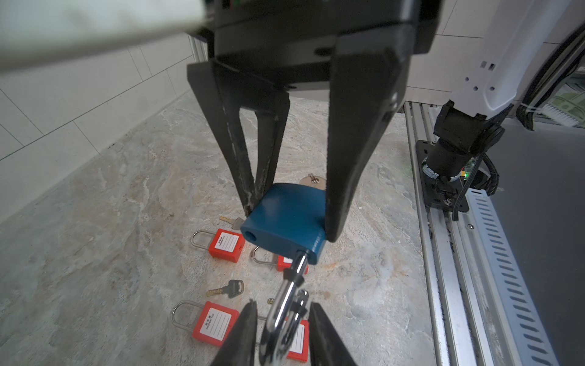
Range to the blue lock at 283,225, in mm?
Roughly 102 mm

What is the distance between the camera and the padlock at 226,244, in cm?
Roughly 32.1 cm

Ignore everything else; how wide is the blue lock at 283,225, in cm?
Roughly 3.9 cm

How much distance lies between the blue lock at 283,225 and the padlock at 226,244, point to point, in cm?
Roughly 24.3 cm

